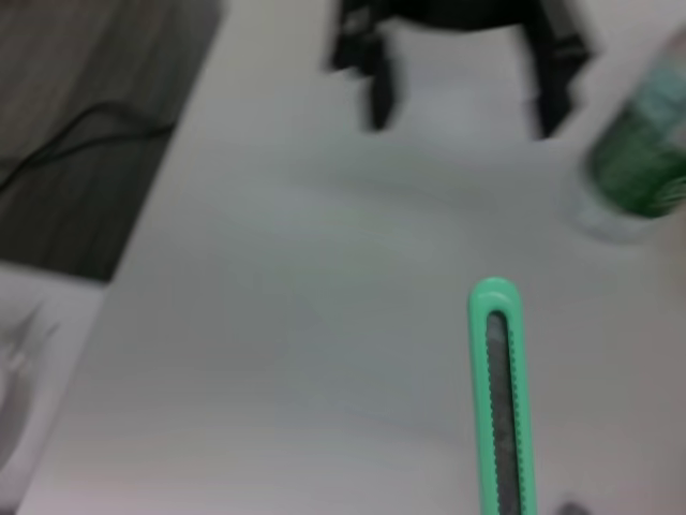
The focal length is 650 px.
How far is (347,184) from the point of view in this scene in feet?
1.232

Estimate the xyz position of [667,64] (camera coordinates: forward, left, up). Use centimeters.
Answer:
(29.9, -14.4, 8.9)

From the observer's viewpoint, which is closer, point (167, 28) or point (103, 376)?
point (103, 376)

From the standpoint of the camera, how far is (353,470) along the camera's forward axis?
11.86 inches

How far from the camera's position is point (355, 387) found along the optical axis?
12.58 inches

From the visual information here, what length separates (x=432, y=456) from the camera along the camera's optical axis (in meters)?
0.309

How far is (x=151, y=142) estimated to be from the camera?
54.69 inches

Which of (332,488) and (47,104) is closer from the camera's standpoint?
(332,488)

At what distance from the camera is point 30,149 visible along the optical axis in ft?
4.436

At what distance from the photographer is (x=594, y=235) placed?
38.3cm

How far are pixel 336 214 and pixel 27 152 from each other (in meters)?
1.198

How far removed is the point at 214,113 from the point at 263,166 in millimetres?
47

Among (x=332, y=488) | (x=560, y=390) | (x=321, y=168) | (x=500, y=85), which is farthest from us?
(x=500, y=85)

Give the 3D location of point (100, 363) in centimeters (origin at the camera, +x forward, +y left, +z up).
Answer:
(31.0, 11.8, -4.9)

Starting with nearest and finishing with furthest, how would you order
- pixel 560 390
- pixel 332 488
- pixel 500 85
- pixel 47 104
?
pixel 332 488 < pixel 560 390 < pixel 500 85 < pixel 47 104

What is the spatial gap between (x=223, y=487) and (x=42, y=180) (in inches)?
47.17

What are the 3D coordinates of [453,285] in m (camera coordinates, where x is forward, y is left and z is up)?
(0.353, -0.056, -0.015)

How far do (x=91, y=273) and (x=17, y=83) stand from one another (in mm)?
520

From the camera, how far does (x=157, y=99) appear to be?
1.447 m

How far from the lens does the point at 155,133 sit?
55.19 inches

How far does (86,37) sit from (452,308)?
144.1cm

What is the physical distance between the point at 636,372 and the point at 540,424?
0.063 meters

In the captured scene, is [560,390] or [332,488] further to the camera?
[560,390]
